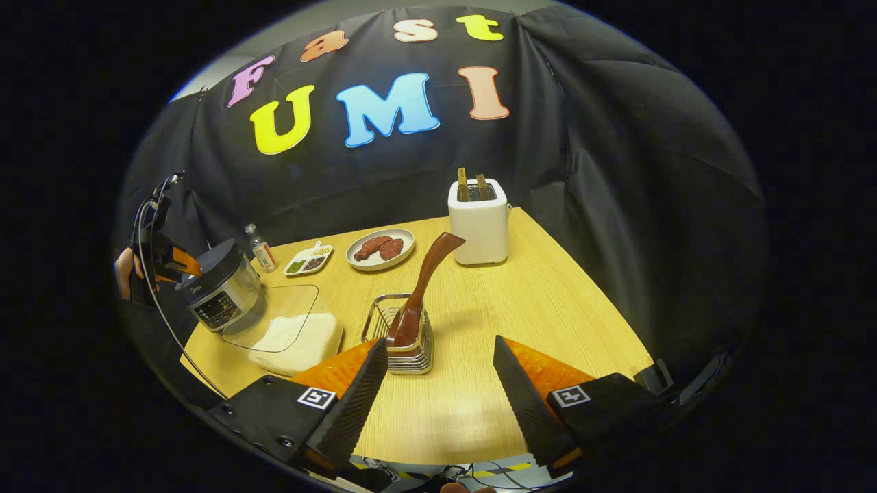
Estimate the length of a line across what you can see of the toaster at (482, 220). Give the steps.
Actual size ≈ 11.5 cm
Edges: (450, 223), (507, 219)
Apparent size = √((507 − 450)² + (223 − 219)²) = 57 px
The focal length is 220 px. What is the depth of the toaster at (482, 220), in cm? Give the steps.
Depth = focal length × actual size ÷ apparent size = 220 × 11.5 ÷ 57 = 44.4 cm
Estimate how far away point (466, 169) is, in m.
0.757
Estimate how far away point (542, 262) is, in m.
0.456
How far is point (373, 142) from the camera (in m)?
0.677
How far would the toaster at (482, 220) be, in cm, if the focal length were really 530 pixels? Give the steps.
Depth = focal length × actual size ÷ apparent size = 530 × 11.5 ÷ 57 = 106.9 cm
